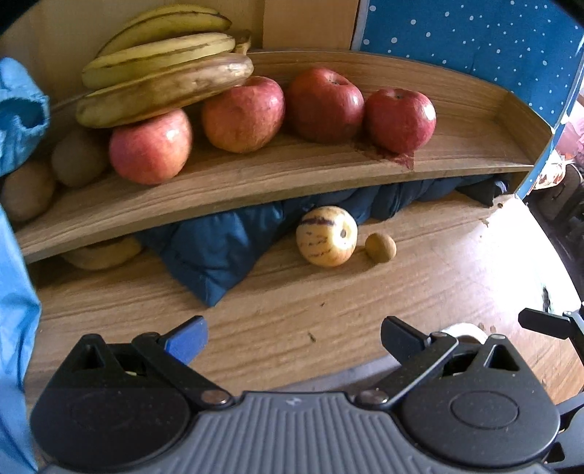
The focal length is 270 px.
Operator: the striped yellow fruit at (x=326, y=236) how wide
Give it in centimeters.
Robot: 5.1
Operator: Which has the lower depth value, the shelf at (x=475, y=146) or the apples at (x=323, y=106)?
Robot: apples
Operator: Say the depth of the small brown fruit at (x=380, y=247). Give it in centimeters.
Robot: 22.3
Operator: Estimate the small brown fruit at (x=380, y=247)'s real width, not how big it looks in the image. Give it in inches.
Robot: 1.1
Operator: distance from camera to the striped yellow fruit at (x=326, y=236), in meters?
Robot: 0.197
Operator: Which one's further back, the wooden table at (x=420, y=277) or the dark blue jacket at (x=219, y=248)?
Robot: wooden table
